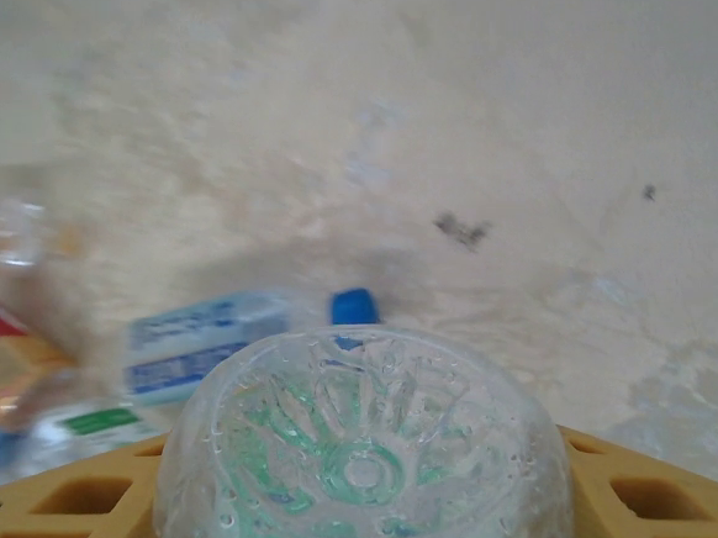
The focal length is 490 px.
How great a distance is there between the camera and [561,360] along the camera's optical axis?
0.26 m

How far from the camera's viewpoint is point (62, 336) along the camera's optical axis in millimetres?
371

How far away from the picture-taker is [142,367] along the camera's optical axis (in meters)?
0.27

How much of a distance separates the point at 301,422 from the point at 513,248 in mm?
223

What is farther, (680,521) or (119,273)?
(119,273)

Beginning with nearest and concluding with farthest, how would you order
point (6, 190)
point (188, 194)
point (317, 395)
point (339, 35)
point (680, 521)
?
point (680, 521), point (317, 395), point (339, 35), point (188, 194), point (6, 190)

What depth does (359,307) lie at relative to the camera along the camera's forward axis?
0.841 ft

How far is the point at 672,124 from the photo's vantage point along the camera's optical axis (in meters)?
0.25

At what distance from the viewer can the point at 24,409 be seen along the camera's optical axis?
323mm

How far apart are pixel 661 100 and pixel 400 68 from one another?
0.15 metres

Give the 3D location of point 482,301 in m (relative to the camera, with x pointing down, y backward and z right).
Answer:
(0.019, -0.275, 0.071)

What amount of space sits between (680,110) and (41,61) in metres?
0.48

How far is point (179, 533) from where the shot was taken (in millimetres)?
62

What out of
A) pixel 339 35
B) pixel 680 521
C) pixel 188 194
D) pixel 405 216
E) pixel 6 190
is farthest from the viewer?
pixel 6 190

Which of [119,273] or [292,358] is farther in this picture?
[119,273]

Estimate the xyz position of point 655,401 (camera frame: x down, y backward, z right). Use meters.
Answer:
(0.067, -0.242, 0.151)

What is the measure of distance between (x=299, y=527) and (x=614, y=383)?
0.24 m

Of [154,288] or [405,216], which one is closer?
[405,216]

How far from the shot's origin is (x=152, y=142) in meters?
0.36

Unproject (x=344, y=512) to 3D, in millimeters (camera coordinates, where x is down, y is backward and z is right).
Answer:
(31, -62, -2)

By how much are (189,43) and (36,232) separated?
177 millimetres

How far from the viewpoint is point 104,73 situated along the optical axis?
1.276 ft

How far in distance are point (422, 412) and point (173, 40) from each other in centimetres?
38.3
